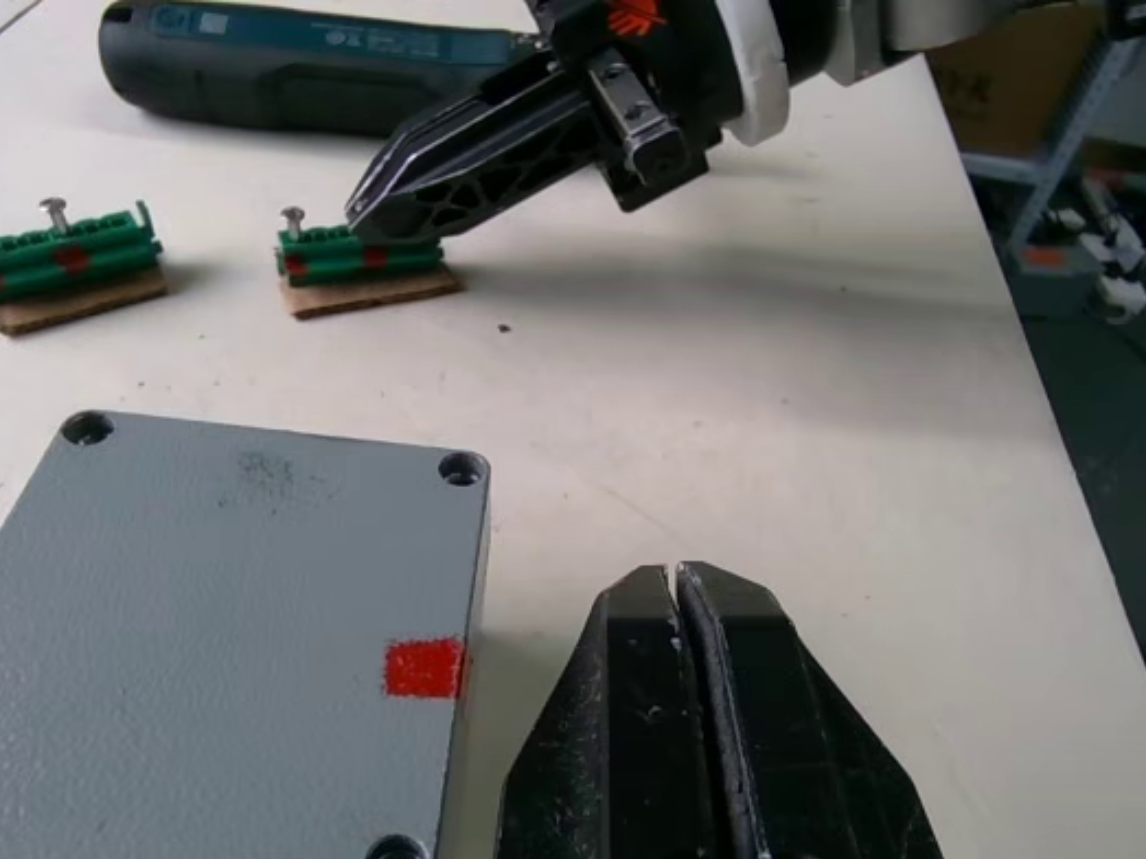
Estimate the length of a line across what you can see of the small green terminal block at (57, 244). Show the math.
True size ≈ 2.3 cm
Opposite edges: (48, 200), (68, 290)
Size in pixels = √((68 − 48)² + (290 − 200)²) = 92 px
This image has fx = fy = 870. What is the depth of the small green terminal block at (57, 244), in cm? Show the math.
Distance = focal length × true size ÷ size in pixels = 870 × 2.3 ÷ 92 = 21.7 cm
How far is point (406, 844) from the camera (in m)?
0.108
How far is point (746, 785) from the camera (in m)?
0.063
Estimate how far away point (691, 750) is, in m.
0.065
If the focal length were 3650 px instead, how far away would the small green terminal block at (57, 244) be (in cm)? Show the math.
Distance = focal length × true size ÷ size in pixels = 3650 × 2.3 ÷ 92 = 91.2 cm
